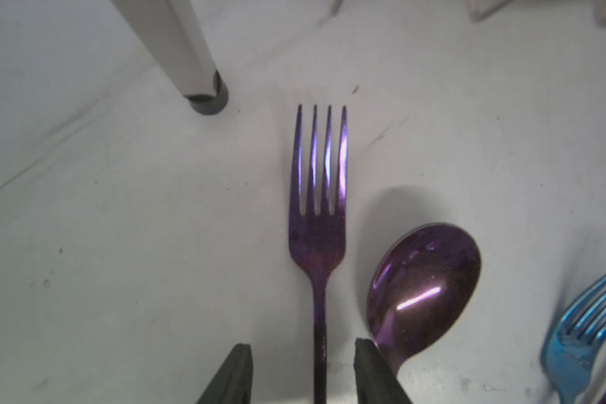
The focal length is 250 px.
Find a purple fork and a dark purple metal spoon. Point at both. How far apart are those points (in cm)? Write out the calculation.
Purple fork: pixel (317, 230), depth ≈ 10.1 cm
Dark purple metal spoon: pixel (428, 270), depth ≈ 9.3 cm
Gap in the image plane ≈ 4.2 cm
Depth gap = 10.1 − 9.3 = 0.8 cm
Total distance = √(gap in the image plane² + depth gap²) = √(4.2² + 0.8²) = 4.3 cm
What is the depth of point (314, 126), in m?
0.106
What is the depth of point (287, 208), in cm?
10.4
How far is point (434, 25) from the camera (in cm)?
11.2
